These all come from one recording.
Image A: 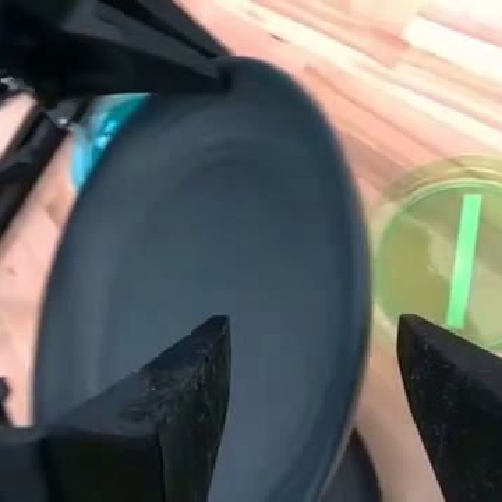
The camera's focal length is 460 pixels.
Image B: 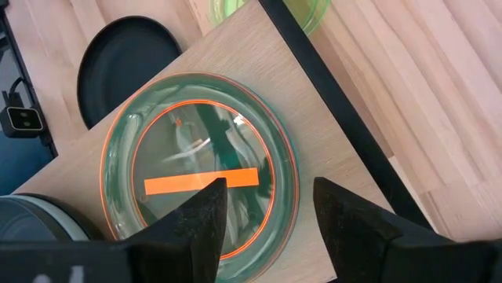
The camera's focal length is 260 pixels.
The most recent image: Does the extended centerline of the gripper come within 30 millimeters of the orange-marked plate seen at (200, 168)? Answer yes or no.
No.
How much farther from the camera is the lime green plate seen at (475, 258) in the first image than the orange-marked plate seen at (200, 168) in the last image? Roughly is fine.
137 millimeters.
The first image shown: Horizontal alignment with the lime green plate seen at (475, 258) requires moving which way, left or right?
Right.
